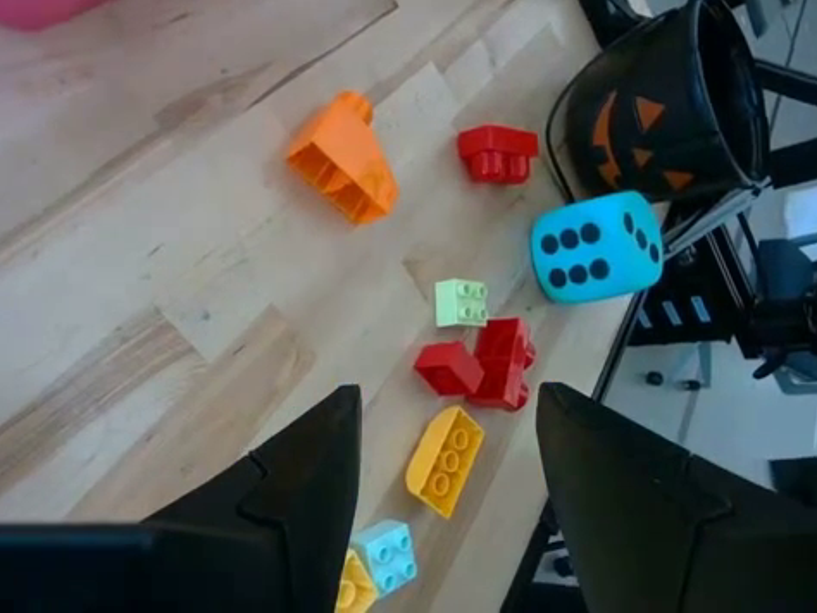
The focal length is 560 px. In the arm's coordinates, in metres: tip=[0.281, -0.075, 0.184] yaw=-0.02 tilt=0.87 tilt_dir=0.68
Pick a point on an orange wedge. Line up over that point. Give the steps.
Orange wedge: pixel (343, 160)
Going straight down, the gripper lands at: (137, 404)
Offset right in the image ≈ 0.090 m
Offset up in the image ≈ 0.135 m
Image right, in the arm's axes = (cos(yaw), sin(yaw)) = (cos(-0.02), sin(-0.02)) = (1.000, -0.020)
Image up, in the arm's axes = (-sin(yaw), cos(yaw)) = (0.020, 1.000)
Move = offset right * image right + offset up * image up = 0.090 * (1.000, -0.020) + 0.135 * (0.020, 1.000) = (0.093, 0.133) m
Goal = tip + move = (0.281, -0.075) + (0.093, 0.133) = (0.374, 0.058) m
Length of the move = sqrt(0.093^2 + 0.133^2) = 0.162 m
Lined up before the move (within 0.02 m)? 0.162 >= 0.02, so no
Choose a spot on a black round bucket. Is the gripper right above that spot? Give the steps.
Black round bucket: pixel (659, 97)
Going straight down, the gripper lands at: (137, 404)
Offset right in the image ≈ 0.353 m
Offset up in the image ≈ 0.247 m
Image right, in the arm's axes = (cos(yaw), sin(yaw)) = (cos(-0.02), sin(-0.02)) = (1.000, -0.020)
Image up, in the arm's axes = (-sin(yaw), cos(yaw)) = (0.020, 1.000)
Move = offset right * image right + offset up * image up = 0.353 * (1.000, -0.020) + 0.247 * (0.020, 1.000) = (0.358, 0.240) m
Goal = tip + move = (0.281, -0.075) + (0.358, 0.240) = (0.639, 0.165) m
Length of the move = sqrt(0.358^2 + 0.240^2) = 0.431 m
Lined up (within 0.02 m)? 0.431 >= 0.02, so no
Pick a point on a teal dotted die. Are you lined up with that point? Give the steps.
Teal dotted die: pixel (595, 247)
Going straight down, the gripper lands at: (137, 404)
Offset right in the image ≈ 0.310 m
Offset up in the image ≈ 0.120 m
Image right, in the arm's axes = (cos(yaw), sin(yaw)) = (cos(-0.02), sin(-0.02)) = (1.000, -0.020)
Image up, in the arm's axes = (-sin(yaw), cos(yaw)) = (0.020, 1.000)
Move = offset right * image right + offset up * image up = 0.310 * (1.000, -0.020) + 0.120 * (0.020, 1.000) = (0.312, 0.114) m
Goal = tip + move = (0.281, -0.075) + (0.312, 0.114) = (0.593, 0.039) m
Length of the move = sqrt(0.312^2 + 0.114^2) = 0.332 m
Lined up (within 0.02 m)? 0.332 >= 0.02, so no
